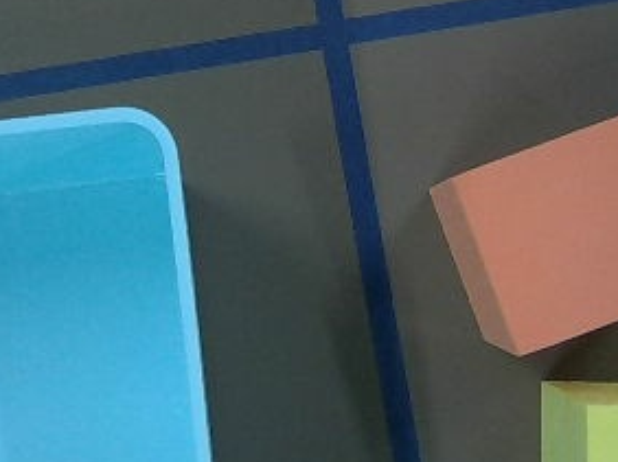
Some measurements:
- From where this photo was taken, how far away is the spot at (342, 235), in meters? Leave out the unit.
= 0.381
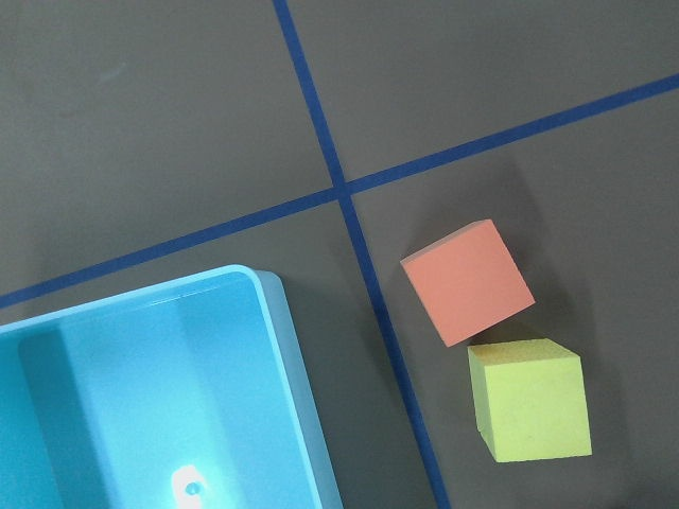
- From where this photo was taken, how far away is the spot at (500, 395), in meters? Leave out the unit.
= 0.314
